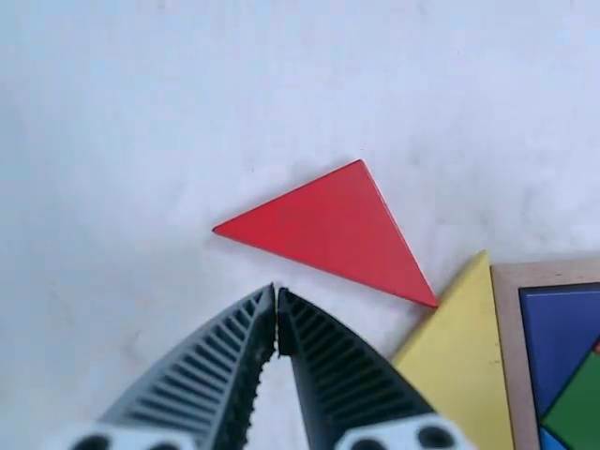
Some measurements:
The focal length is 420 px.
The surface at (144, 330) — depth? [cm]

The z-distance from the camera to the surface at (144, 330) is 16.7cm.

In this picture, how far from the camera is the surface at (85, 186)? [cm]

The distance between the lens and the surface at (85, 186) is 17.6cm.

How far does the camera sit from the surface at (216, 85)? [cm]

The surface at (216, 85) lies at roughly 18.7cm from the camera.

Tell me the distance from the viewpoint to the surface at (207, 275). [cm]

The surface at (207, 275) is at a depth of 17.2cm.

What's the range from the camera to the surface at (109, 235)? [cm]

From the viewpoint of this photo, the surface at (109, 235) is 17.3cm away.

